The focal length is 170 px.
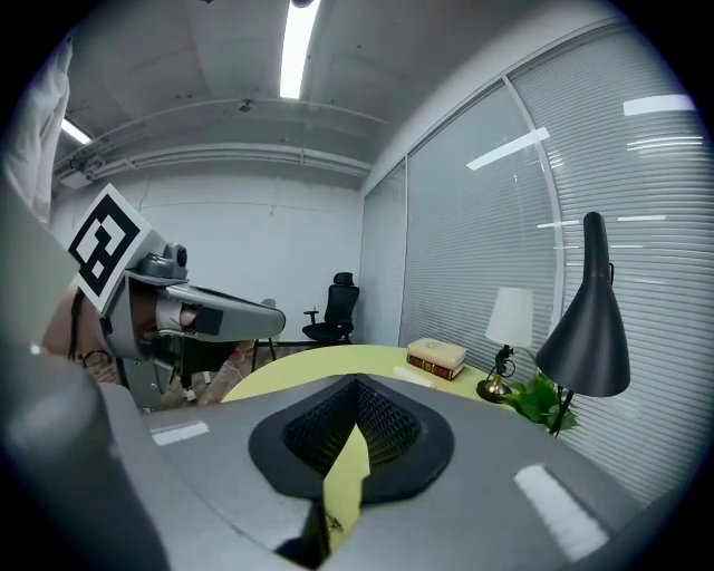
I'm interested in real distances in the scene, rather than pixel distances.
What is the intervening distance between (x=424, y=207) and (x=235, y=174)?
276.1 cm

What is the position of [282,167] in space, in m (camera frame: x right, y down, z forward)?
(-1.187, -1.923, 2.226)

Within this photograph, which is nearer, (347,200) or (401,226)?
(401,226)

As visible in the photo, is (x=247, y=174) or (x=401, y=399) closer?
(x=401, y=399)

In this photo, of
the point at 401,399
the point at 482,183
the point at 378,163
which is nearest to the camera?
the point at 401,399

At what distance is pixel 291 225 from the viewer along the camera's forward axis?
2.33m

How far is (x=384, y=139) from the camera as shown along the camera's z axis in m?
1.84

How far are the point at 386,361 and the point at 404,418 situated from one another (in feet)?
2.48

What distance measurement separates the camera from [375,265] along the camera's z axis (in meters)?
2.05

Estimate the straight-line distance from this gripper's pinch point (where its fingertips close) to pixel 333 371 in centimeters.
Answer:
60.3

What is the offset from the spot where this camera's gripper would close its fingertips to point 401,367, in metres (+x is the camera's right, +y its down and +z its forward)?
(0.186, 0.271, 0.529)

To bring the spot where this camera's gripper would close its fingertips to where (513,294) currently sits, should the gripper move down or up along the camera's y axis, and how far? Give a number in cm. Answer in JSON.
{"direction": "up", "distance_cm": 3.1}

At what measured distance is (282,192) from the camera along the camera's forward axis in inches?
89.05

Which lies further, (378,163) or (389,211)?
(378,163)

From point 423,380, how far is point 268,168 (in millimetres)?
3193

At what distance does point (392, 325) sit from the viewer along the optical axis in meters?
1.61

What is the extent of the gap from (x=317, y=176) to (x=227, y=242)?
173.5 centimetres

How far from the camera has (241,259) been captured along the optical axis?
2126 mm

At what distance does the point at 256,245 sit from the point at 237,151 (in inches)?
51.41

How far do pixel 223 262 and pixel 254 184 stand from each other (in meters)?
1.27

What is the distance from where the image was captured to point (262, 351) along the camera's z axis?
215.5 cm

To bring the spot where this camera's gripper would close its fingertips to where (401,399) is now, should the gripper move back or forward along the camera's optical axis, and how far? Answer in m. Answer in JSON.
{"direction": "back", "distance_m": 0.038}

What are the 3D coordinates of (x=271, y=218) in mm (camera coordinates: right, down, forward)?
(-1268, -1039, 2235)

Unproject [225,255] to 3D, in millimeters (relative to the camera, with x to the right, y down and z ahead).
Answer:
(-1887, -461, 2041)

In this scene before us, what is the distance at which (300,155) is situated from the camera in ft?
6.06

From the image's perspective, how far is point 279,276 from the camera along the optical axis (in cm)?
231.0

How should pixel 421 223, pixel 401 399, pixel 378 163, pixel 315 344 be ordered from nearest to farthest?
1. pixel 401 399
2. pixel 421 223
3. pixel 378 163
4. pixel 315 344
